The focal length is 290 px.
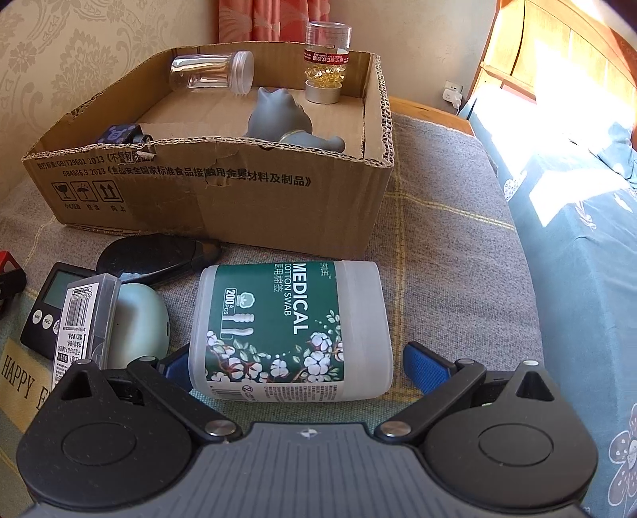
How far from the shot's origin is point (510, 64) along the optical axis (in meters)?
0.73

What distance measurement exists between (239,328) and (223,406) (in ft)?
0.17

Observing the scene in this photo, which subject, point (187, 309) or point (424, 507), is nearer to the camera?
point (424, 507)

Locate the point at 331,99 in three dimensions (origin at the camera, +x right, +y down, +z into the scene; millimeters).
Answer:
(25, -187, 279)

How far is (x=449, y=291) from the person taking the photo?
0.18 m

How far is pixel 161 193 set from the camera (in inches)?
5.84

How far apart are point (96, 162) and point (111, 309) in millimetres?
85

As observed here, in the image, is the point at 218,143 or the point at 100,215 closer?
the point at 218,143

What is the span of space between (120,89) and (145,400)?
0.959 ft

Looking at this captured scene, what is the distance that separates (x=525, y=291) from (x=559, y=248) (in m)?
0.45

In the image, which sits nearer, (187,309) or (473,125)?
(187,309)

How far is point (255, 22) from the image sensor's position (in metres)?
0.56

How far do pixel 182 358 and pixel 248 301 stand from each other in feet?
0.12

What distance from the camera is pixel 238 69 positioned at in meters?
0.25

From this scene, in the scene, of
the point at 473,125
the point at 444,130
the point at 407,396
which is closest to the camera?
the point at 407,396

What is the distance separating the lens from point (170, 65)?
270 millimetres

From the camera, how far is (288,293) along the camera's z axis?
0.12 m

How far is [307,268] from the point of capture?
133 mm

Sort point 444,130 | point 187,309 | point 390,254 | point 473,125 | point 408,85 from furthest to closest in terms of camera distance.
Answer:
point 408,85
point 473,125
point 444,130
point 390,254
point 187,309

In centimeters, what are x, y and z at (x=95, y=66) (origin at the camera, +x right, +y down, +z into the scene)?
(-33.9, -33.1, 29.1)

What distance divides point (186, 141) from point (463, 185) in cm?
24.4

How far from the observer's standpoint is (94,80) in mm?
304

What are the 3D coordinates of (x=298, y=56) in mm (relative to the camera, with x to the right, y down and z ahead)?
(-11, -247, 272)
